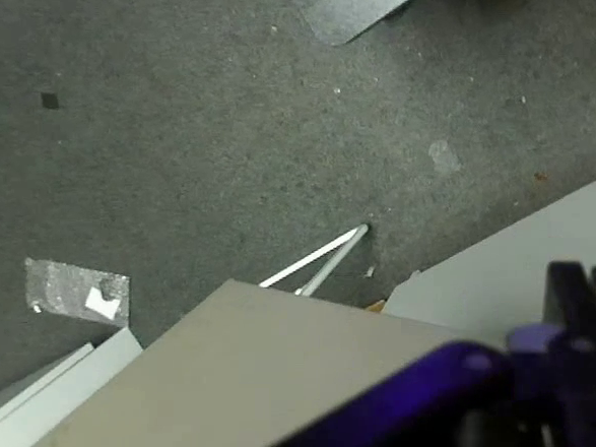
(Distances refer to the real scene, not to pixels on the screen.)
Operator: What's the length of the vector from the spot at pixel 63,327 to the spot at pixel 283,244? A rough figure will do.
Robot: approx 0.7 m
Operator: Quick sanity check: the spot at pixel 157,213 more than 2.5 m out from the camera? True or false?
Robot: false
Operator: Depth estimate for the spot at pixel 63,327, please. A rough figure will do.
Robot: About 2.0 m from the camera.
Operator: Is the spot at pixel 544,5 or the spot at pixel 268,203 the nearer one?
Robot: The spot at pixel 544,5 is closer.
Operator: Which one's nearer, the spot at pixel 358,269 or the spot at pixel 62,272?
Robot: The closer one is the spot at pixel 358,269.
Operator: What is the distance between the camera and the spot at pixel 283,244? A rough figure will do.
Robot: About 1.8 m.
